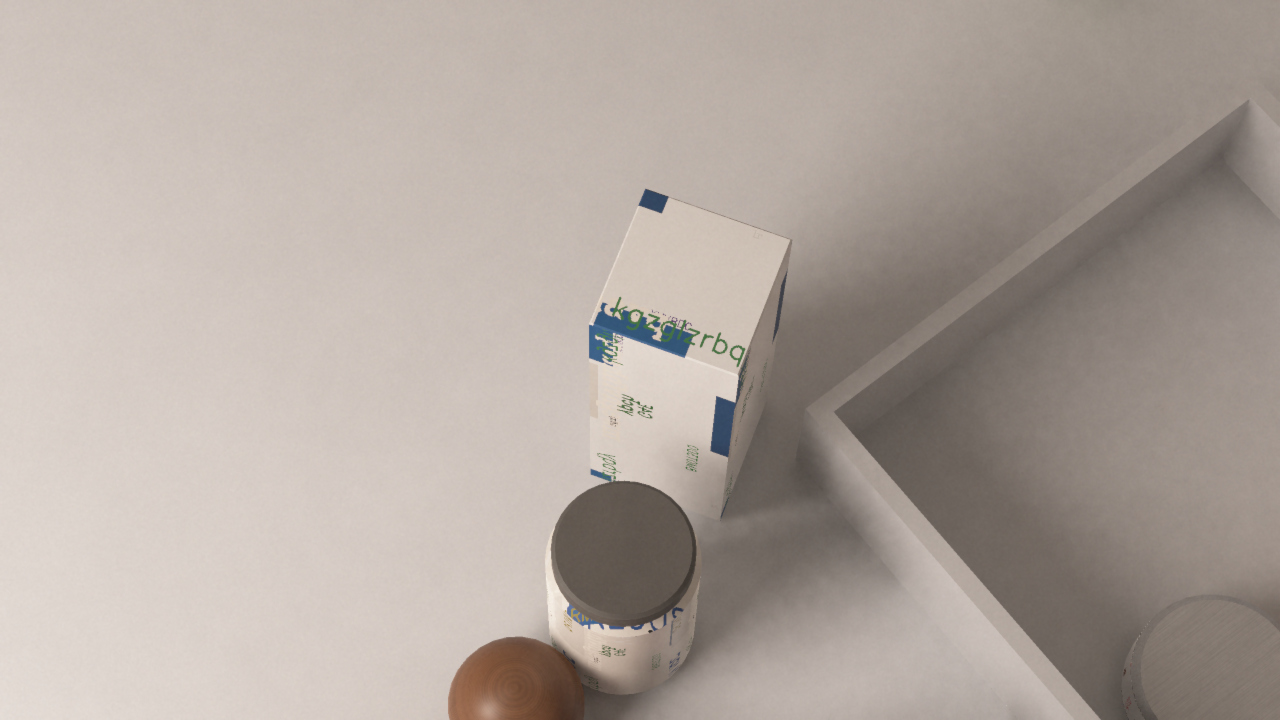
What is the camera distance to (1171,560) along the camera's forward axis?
140.2cm

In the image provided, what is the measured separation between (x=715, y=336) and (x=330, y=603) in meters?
0.285

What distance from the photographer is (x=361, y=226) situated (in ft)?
4.816

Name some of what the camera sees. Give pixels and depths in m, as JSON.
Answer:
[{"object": "jar", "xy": [623, 586], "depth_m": 1.261}]

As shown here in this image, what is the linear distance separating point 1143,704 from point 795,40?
416 millimetres

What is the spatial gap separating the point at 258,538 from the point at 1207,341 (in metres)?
0.505

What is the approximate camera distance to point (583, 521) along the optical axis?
1272 millimetres

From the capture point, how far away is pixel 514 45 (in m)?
1.509

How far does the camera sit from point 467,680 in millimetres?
1318

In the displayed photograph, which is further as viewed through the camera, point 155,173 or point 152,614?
point 155,173

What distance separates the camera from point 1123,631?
1.388 meters

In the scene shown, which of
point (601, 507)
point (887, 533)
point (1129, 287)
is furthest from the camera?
point (1129, 287)

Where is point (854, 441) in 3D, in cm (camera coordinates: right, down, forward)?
(10.5, 4.0, 134.7)

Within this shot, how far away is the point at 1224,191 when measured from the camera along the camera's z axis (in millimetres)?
1479

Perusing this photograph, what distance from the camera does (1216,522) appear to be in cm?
141.0

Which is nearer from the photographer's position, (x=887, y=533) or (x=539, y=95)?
(x=887, y=533)

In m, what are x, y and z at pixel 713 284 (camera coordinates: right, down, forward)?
(0.033, -0.034, 1.235)

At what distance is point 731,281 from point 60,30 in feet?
1.554
